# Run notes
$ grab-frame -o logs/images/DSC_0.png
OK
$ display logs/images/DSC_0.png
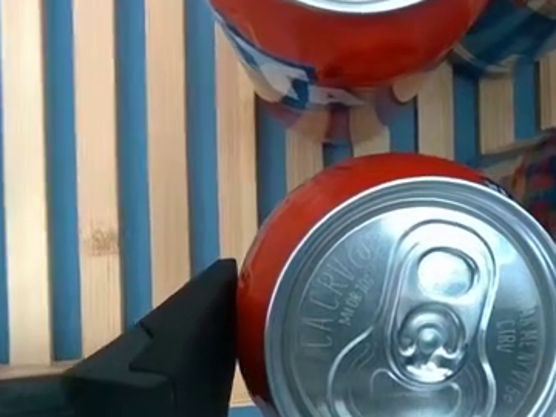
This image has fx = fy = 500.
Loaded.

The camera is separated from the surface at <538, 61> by 20 cm.
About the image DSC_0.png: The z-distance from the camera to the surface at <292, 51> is 9 cm.
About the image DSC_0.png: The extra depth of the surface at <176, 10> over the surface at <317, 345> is 13 cm.
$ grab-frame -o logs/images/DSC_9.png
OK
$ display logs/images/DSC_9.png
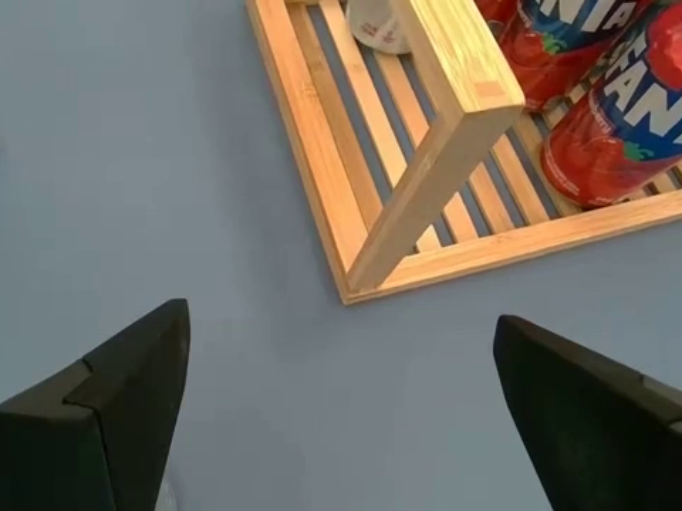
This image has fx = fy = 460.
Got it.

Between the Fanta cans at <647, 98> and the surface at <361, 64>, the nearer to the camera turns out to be the Fanta cans at <647, 98>.
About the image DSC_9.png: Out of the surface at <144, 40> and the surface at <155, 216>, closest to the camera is the surface at <155, 216>.
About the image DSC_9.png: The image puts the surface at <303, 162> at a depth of 27 cm.
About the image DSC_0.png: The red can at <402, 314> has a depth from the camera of 8 cm.
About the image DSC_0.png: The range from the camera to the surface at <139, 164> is 20 cm.
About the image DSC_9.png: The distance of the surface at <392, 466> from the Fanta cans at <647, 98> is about 22 cm.
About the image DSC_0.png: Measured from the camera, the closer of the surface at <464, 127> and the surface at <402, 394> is the surface at <402, 394>.
